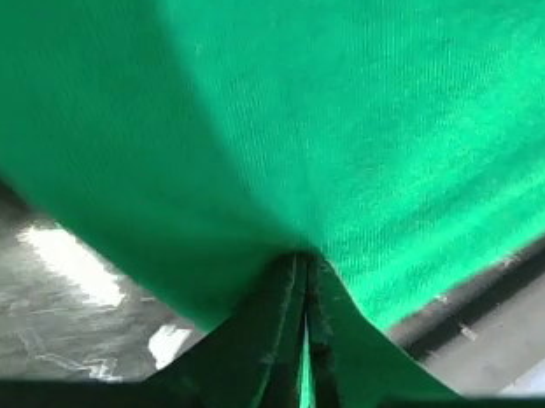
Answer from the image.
How far from the camera would you say the point at (305, 300) is in centimetres? -> 11.7
How far does the camera sit from the point at (423, 249) in centimetres? -> 17.4
Need depth of the point at (151, 214) from the camera. Give it in centimetres. -> 11.3
Depth ordering question: the point at (132, 104) in front of the point at (423, 42) relative to the camera? Yes or no? -> Yes.
between the point at (424, 232) and the point at (489, 97) which is further from camera -> point at (424, 232)
